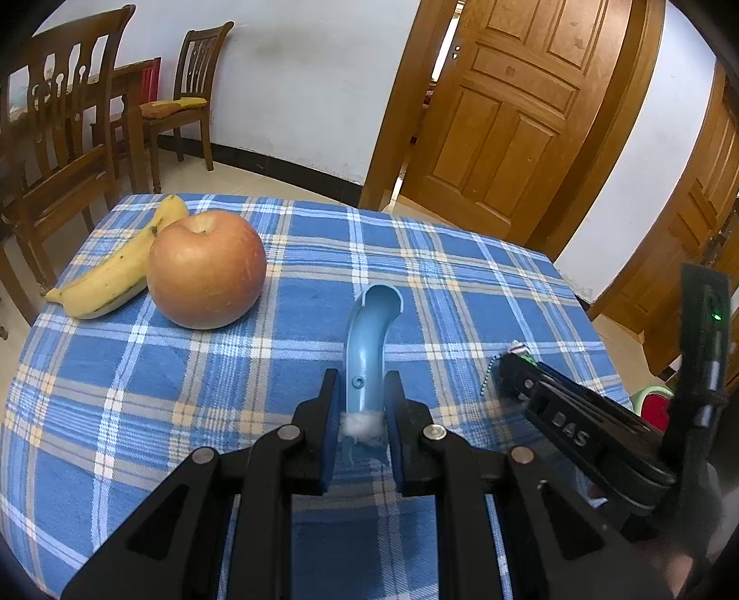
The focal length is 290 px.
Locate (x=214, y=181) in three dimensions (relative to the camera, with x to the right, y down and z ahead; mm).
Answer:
(-860, -666, 1325)

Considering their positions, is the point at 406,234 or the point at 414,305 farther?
the point at 406,234

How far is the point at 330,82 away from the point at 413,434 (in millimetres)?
1377

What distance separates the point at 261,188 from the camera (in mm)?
1356

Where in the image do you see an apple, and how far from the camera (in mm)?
(207, 270), 122 mm

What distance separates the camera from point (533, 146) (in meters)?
1.07

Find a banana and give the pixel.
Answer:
[118,267]

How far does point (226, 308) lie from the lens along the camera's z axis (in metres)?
0.14

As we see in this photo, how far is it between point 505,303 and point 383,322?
7.07 inches

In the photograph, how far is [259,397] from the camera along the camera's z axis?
0.447ft

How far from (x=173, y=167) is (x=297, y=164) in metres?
0.88

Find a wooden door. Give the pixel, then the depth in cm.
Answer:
(509,104), 101.3 cm

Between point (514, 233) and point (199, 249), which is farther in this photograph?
point (514, 233)

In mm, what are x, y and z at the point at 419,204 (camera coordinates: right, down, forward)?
(291, -555, 1581)

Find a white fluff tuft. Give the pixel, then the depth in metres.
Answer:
[363, 424], 0.098 metres

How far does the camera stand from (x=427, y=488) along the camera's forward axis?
0.06m

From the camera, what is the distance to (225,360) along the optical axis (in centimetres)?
14.4

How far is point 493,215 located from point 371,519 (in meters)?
1.54

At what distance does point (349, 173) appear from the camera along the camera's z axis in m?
1.29

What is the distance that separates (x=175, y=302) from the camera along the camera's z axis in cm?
12.1
